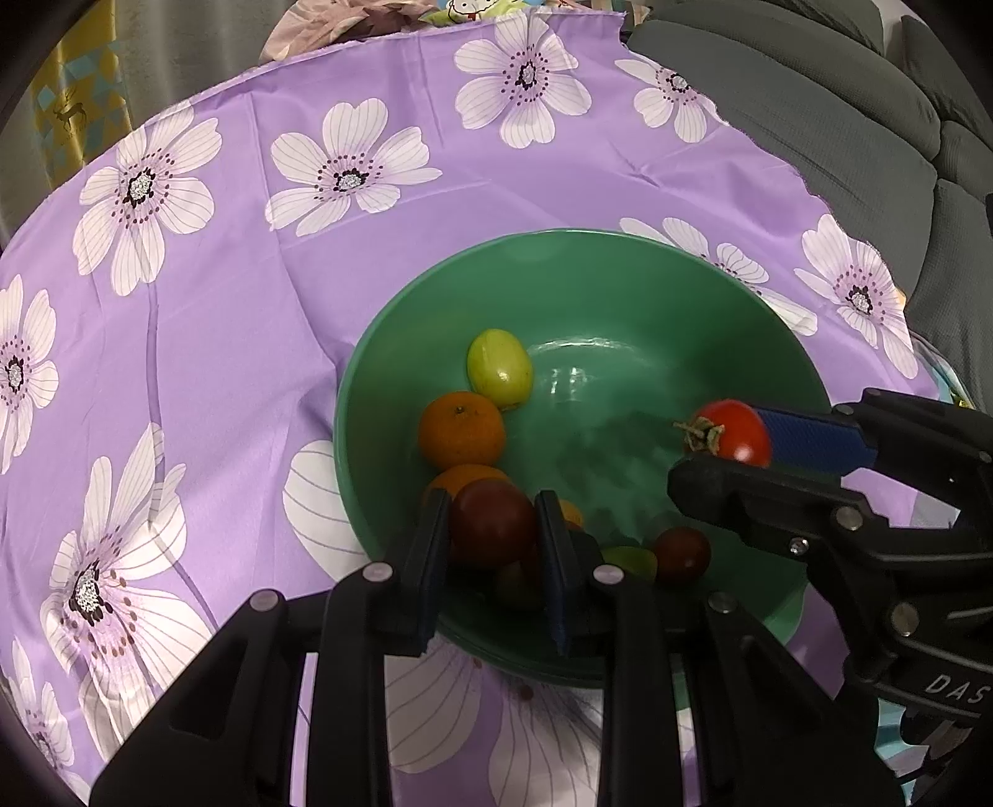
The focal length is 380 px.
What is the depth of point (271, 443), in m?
0.173
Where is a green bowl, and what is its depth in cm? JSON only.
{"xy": [632, 331], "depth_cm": 22.1}
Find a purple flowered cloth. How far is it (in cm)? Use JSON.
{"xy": [211, 270], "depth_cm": 31.5}
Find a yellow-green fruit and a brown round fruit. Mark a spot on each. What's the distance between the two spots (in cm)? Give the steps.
Yellow-green fruit: pixel (498, 362), depth ≈ 20.0 cm
Brown round fruit: pixel (491, 519), depth ≈ 10.6 cm
Difference across the image ≈ 5.5 cm
Depth difference = 20.0 − 10.6 = 9.4 cm
Total distance = √(difference across the image² + depth difference²) = √(5.5² + 9.4²) = 10.9 cm
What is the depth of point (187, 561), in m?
0.144
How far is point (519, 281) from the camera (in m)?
0.203
